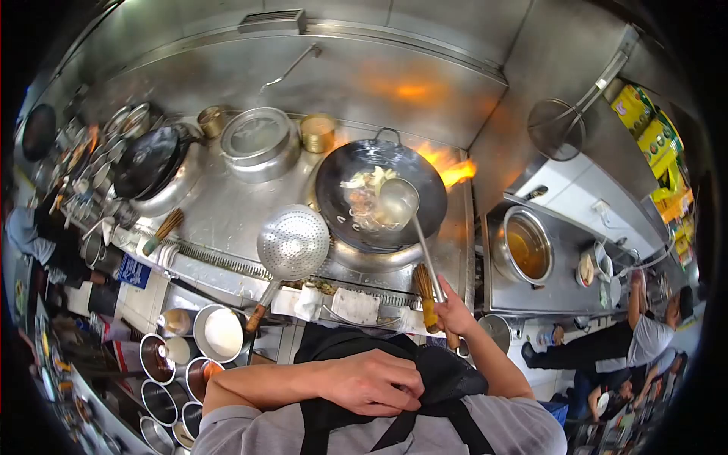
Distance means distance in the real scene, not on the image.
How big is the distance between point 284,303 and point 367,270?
0.309m

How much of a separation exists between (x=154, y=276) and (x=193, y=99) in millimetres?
1503

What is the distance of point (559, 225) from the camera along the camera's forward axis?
37.33 inches

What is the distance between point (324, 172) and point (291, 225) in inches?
8.57

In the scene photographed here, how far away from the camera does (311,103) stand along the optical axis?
98.8 centimetres

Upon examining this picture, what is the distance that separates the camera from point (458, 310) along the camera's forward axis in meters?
0.461

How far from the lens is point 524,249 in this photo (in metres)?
0.740

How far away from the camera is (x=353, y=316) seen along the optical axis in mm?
692

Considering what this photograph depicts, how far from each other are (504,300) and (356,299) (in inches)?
21.41

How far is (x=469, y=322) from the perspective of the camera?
0.435 metres

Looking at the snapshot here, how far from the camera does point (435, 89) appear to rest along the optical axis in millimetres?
856

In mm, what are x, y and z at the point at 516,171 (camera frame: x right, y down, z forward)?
(573, -214, 685)

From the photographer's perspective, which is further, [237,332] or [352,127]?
[352,127]

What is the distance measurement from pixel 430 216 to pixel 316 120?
62.9cm

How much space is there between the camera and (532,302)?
0.718 metres

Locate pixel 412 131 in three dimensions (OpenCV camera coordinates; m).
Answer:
(0.270, -0.506, 1.090)

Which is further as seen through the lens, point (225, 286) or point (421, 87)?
point (421, 87)

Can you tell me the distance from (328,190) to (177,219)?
0.727m

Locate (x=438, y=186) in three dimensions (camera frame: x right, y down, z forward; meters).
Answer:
(0.280, -0.154, 0.781)

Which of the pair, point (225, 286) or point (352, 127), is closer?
point (225, 286)

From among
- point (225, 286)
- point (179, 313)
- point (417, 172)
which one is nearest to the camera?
point (179, 313)

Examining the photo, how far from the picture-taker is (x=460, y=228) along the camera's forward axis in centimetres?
94.6

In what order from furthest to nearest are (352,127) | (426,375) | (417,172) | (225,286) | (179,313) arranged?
1. (352,127)
2. (417,172)
3. (225,286)
4. (179,313)
5. (426,375)
